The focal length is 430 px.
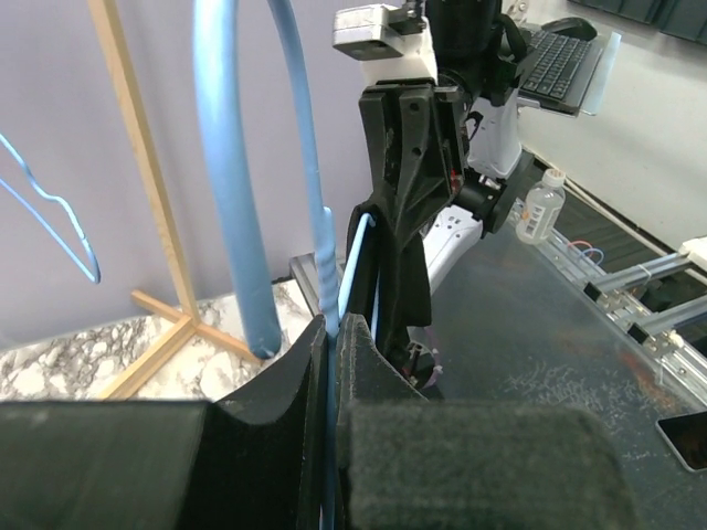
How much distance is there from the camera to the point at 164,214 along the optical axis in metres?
0.548

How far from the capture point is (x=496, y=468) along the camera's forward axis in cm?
3.0

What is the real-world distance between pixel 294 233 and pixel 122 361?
0.358 meters

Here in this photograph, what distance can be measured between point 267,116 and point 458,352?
48.2 centimetres

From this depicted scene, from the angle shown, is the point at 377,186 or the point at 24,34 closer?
the point at 377,186

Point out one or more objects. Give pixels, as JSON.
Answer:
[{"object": "blue wire", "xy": [328, 277]}]

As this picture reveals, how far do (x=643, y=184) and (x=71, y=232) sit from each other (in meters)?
2.529

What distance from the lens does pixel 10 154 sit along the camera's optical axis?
1.775ft

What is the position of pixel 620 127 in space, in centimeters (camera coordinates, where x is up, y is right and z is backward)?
(75.7, 138.9, -226.4)

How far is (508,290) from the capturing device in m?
0.833

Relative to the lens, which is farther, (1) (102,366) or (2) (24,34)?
(1) (102,366)

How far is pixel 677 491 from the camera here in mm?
569

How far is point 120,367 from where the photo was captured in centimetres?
66.0

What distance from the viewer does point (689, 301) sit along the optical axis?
0.804m

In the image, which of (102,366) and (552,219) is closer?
(102,366)

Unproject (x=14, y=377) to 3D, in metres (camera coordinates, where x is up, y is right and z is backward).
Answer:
(-0.158, -0.510, -0.637)

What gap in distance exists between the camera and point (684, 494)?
1.865 feet

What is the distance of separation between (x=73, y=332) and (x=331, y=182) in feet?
1.637
